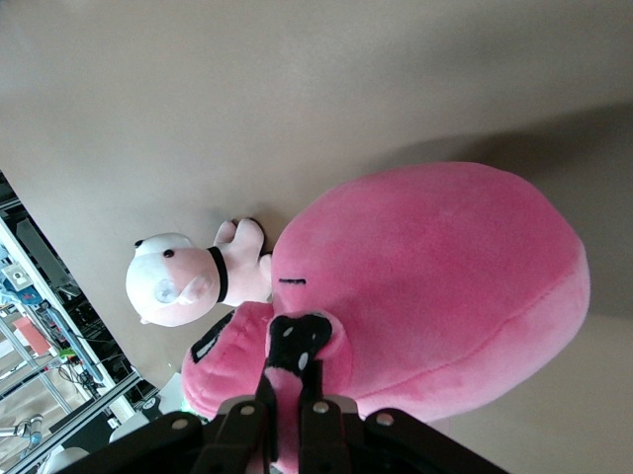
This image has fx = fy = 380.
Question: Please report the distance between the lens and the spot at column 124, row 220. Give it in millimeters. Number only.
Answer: 837

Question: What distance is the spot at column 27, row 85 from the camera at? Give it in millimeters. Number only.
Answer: 803

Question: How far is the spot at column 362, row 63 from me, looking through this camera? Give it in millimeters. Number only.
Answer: 308

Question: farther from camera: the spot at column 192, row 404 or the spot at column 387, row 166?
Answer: spot at column 387, row 166

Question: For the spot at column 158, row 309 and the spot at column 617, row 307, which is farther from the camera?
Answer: spot at column 158, row 309

